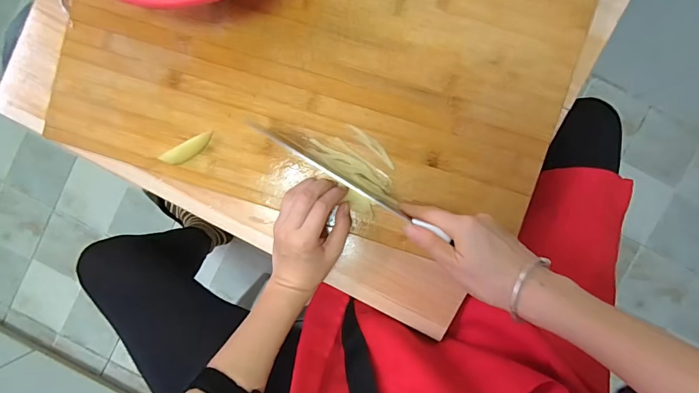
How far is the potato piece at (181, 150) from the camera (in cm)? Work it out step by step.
Edges: (159, 160), (212, 134)
Actual size ≈ 6.4 cm
Size in the image = √((212 - 159)² + (160 - 134)²) = 59 px
Focal length ≈ 390 px
Distance from the camera = focal length · actual size / size in the image = 390 · 6.4 / 59 = 42.3 cm
